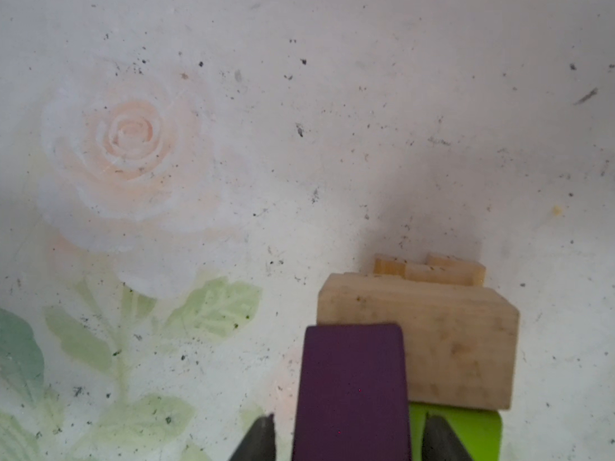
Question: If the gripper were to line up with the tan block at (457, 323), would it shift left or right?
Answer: Right.

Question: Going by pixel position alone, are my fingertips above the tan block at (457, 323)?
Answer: No.

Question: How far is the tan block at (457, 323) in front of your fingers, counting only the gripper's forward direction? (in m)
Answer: 0.024 metres.

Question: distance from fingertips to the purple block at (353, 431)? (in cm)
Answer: 0.9 centimetres.

